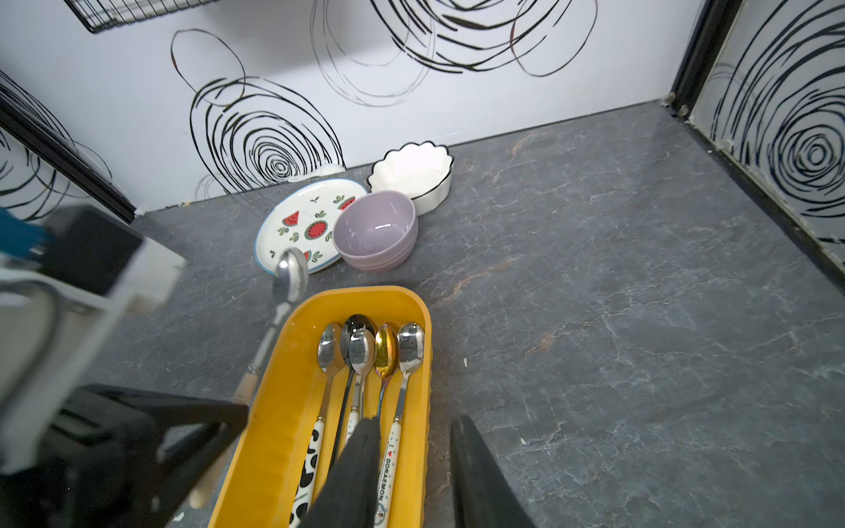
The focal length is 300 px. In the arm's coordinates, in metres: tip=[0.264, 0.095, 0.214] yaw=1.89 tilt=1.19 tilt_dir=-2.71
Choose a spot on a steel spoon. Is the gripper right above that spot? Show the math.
Steel spoon: pixel (412, 336)
Where the gripper would land: (485, 497)
Gap right in the image ~ -0.056 m
Gap up in the image ~ 0.131 m
Image right, in the arm's axes = (cos(yaw), sin(yaw)) = (cos(1.89), sin(1.89)) = (-0.314, 0.949)
Image up, in the arm's axes = (-sin(yaw), cos(yaw)) = (-0.949, -0.314)
Move = gap right * image right + gap up * image up = -0.056 * (-0.314, 0.949) + 0.131 * (-0.949, -0.314) = (-0.107, -0.094) m
New position = tip + move = (0.264, 0.095) + (-0.107, -0.094) = (0.157, 0.001) m
Distance to move = sqrt((-0.107)**2 + (-0.094)**2) = 0.142 m
Lined up (within 0.02 m)? 0.142 >= 0.02, so no
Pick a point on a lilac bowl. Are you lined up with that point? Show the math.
Lilac bowl: pixel (376, 228)
Where the gripper would land: (485, 497)
Gap right in the image ~ -0.107 m
Gap up in the image ~ 0.292 m
Image right, in the arm's axes = (cos(yaw), sin(yaw)) = (cos(1.89), sin(1.89)) = (-0.314, 0.949)
Image up, in the arm's axes = (-sin(yaw), cos(yaw)) = (-0.949, -0.314)
Move = gap right * image right + gap up * image up = -0.107 * (-0.314, 0.949) + 0.292 * (-0.949, -0.314) = (-0.244, -0.193) m
New position = tip + move = (0.264, 0.095) + (-0.244, -0.193) = (0.020, -0.098) m
Distance to move = sqrt((-0.244)**2 + (-0.193)**2) = 0.311 m
Lined up (within 0.02 m)? 0.311 >= 0.02, so no
